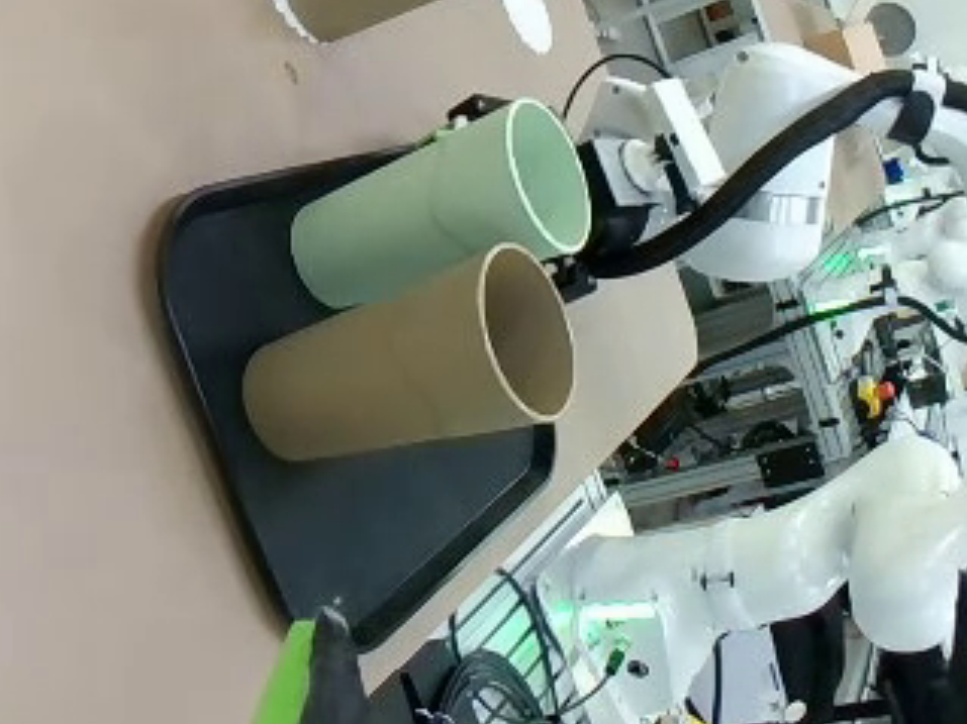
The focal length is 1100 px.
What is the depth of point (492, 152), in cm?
55.7
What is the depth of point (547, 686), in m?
1.012
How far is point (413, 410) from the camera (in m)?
0.508
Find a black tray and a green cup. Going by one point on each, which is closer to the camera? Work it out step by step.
Black tray: at (362, 534), depth ~ 61.4 cm
Green cup: at (498, 180), depth ~ 55.6 cm
Depths: 55.6 < 61.4
Closer to the camera: green cup
